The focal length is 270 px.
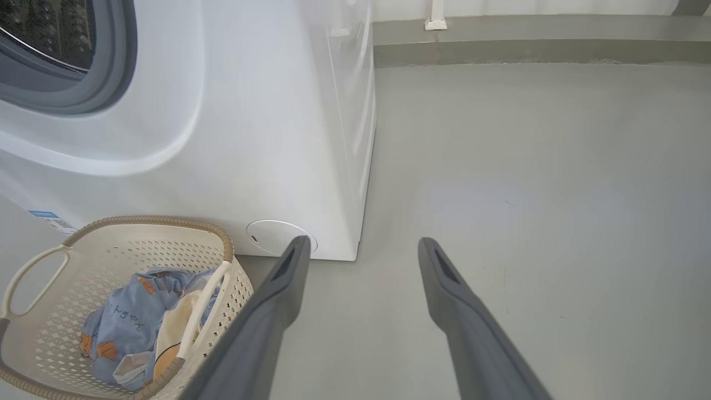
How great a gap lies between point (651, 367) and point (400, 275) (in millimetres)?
326

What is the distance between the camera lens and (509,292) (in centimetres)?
39.3

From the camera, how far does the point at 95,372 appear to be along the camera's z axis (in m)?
0.320

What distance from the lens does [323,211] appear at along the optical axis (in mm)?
332

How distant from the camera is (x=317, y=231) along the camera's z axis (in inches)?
14.47

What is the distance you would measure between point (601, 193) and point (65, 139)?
824mm

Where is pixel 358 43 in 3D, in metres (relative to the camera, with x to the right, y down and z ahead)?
(0.005, -0.217, 0.380)

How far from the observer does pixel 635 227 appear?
0.434 m

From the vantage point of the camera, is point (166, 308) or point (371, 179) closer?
point (166, 308)

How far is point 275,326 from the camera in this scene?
0.225 feet

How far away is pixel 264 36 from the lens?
183 mm

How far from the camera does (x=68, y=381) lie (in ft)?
0.960

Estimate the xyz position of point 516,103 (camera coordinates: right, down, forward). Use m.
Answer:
(0.419, -0.248, 0.702)

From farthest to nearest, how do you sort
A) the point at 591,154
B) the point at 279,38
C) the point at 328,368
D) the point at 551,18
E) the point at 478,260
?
1. the point at 551,18
2. the point at 591,154
3. the point at 478,260
4. the point at 328,368
5. the point at 279,38

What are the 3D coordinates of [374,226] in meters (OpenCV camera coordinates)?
(0.035, 0.050, 0.493)

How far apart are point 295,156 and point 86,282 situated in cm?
40.0

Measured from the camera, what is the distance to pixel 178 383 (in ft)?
0.838

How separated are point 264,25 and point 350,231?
25.0 cm

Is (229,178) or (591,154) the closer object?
(229,178)

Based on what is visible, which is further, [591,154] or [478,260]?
[591,154]

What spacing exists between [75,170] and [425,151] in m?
0.591

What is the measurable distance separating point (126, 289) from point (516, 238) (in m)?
0.596

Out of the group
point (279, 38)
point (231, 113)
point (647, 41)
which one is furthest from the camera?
point (647, 41)
